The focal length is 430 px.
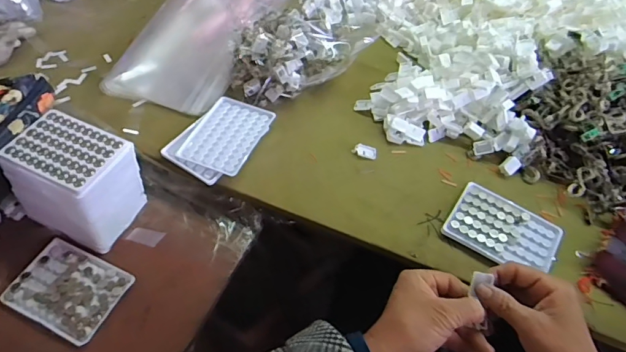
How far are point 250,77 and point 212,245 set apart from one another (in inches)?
10.54

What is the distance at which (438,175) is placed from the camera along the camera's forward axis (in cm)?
61.3

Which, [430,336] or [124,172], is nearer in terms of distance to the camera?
[430,336]

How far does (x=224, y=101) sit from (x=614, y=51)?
596 mm

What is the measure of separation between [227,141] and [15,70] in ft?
1.27

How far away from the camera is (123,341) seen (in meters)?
0.49

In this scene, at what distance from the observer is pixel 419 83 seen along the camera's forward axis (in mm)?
638

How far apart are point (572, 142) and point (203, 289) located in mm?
539

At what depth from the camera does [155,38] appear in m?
0.74

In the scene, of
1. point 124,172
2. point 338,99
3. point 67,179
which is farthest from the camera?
point 338,99

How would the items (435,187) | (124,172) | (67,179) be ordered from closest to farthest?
(67,179) → (124,172) → (435,187)

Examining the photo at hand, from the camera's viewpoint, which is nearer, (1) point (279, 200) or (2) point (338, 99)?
(1) point (279, 200)

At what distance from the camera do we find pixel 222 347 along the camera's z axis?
1037mm

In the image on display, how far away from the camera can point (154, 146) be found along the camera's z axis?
2.006 ft

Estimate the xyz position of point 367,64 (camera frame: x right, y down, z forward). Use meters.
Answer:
(0.095, -0.194, 0.749)

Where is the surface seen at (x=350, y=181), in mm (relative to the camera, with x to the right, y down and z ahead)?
(51, 7, 594)

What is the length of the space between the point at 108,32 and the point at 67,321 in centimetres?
51.0

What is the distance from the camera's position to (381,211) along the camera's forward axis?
57.6 cm

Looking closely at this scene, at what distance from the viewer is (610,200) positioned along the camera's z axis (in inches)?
22.81

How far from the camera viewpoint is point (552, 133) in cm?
63.6

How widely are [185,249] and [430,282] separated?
31.8cm

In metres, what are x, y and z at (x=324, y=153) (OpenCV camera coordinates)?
(0.016, -0.033, 0.623)

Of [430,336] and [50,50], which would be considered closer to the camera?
[430,336]
